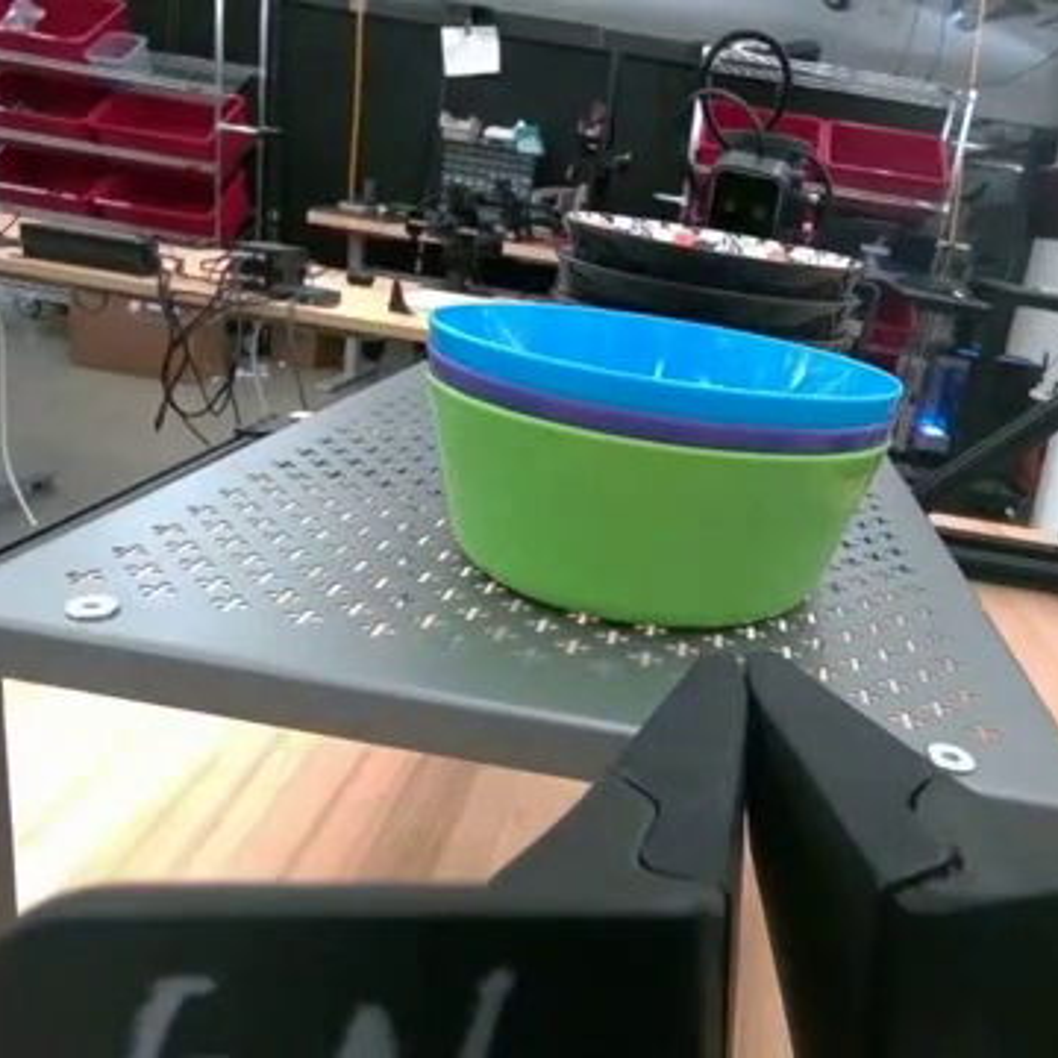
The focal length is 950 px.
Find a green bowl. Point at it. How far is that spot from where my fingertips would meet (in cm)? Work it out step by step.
Where the fingertips would meet: at (748, 705), depth: about 11.0 cm
Green bowl: at (648, 512), depth: about 19.8 cm
Ahead = object depth - fingertip depth = 19.8 - 11.0 = 8.8 cm
Right of the fingertips: about -1.3 cm
Down from the fingertips: about -2.4 cm
Total distance = sqrt(ahead^2 + right^2 + down^2) = sqrt(8.8^2 + (-1.3)^2 + (-2.4)^2) = 9.2 cm
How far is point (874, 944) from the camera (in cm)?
6.3
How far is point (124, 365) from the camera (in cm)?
396.6
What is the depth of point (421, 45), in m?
4.83
